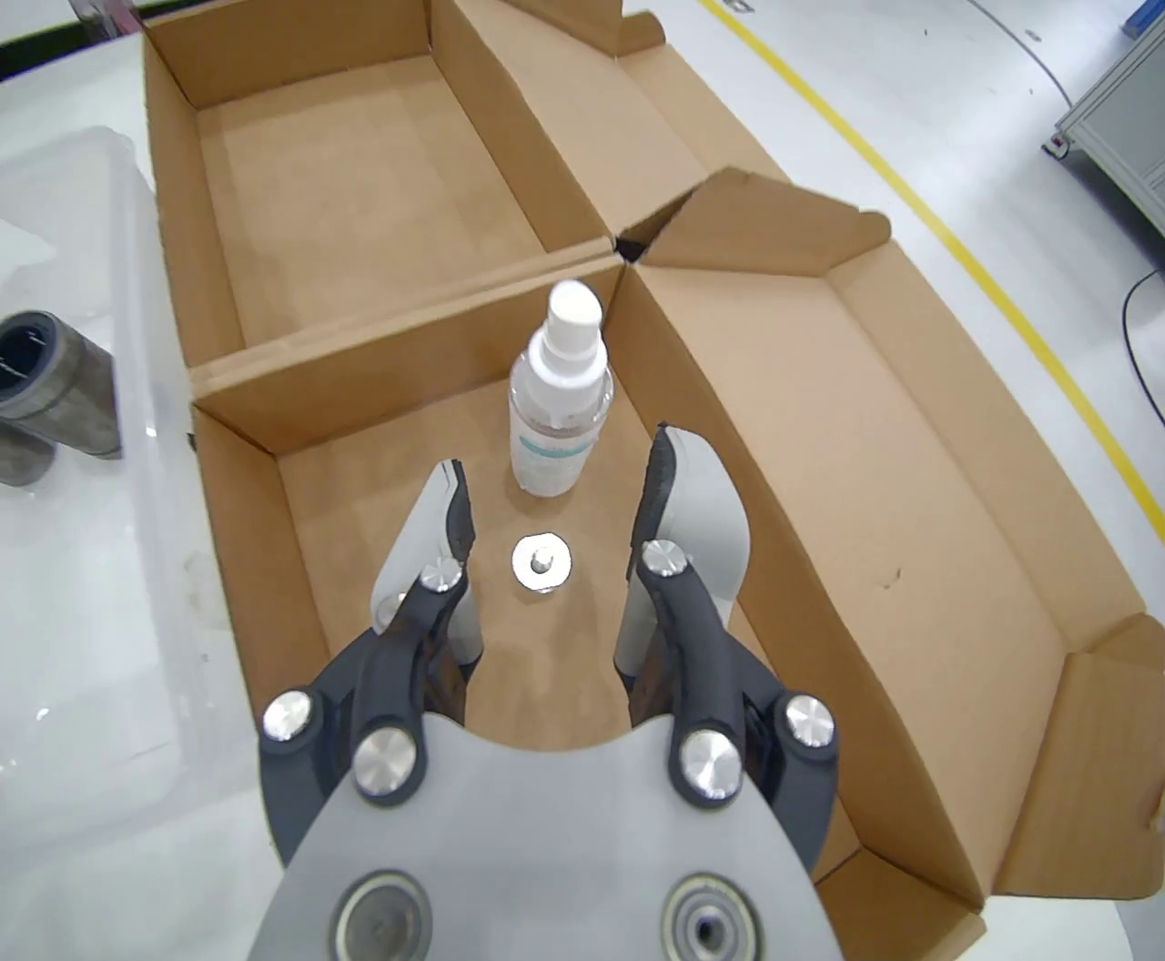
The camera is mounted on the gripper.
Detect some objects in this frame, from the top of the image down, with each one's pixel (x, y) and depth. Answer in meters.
brown cardboard box: [364, 230], 0.296 m
white spray bottle: [562, 390], 0.144 m
round metal part: [663, 558], 0.089 m
round metal part: [541, 562], 0.231 m
round metal part: [440, 576], 0.088 m
round metal part: [290, 712], 0.068 m
round metal part: [809, 721], 0.067 m
round metal part: [385, 759], 0.056 m
round metal part: [710, 763], 0.055 m
round metal part: [705, 918], 0.044 m

